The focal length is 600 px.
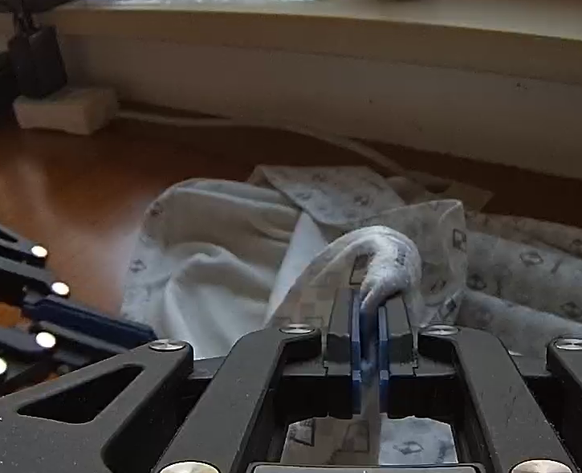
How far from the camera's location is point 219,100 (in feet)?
1.754

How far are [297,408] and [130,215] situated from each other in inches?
13.98

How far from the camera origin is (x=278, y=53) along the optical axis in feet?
1.548

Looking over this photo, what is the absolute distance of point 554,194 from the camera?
1.217ft

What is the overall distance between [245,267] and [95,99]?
1.028 feet

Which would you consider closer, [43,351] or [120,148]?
[43,351]

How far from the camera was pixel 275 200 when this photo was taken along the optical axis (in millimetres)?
385

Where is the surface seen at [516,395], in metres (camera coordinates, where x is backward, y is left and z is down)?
(-0.073, -0.029, 0.022)

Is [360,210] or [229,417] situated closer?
[229,417]

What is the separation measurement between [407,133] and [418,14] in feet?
0.350

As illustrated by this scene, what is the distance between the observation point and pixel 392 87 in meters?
0.431

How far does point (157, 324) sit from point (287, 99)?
9.64 inches

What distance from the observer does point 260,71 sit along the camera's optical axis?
1.613ft

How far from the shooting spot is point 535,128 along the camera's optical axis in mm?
379

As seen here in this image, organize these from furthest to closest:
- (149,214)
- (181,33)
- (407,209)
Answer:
(181,33) > (149,214) > (407,209)

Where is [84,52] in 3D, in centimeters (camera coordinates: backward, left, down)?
(-58.6, 22.3, -18.7)

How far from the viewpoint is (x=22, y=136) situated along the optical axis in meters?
0.589

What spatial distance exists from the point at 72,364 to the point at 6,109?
1.698 feet

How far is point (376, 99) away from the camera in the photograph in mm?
444

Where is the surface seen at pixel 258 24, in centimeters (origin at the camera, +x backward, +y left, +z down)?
(-41.7, 2.6, -15.3)

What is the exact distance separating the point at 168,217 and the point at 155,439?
0.329 m

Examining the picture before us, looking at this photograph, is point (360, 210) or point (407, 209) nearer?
point (407, 209)

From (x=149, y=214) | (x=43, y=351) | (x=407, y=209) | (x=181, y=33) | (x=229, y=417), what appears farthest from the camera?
(x=181, y=33)
